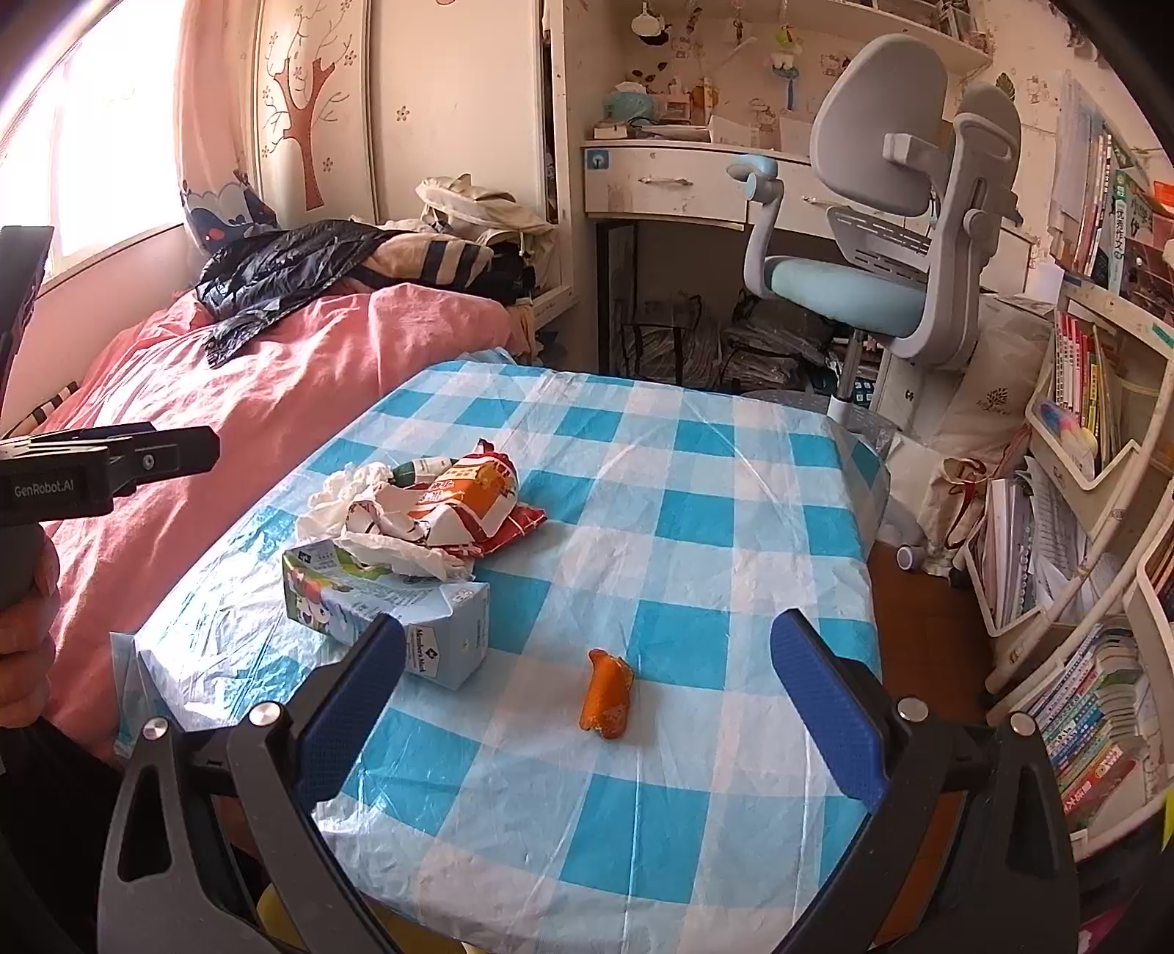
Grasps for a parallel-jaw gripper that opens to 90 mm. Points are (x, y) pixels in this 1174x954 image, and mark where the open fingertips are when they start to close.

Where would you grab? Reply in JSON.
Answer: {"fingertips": [[566, 693], [653, 700]]}

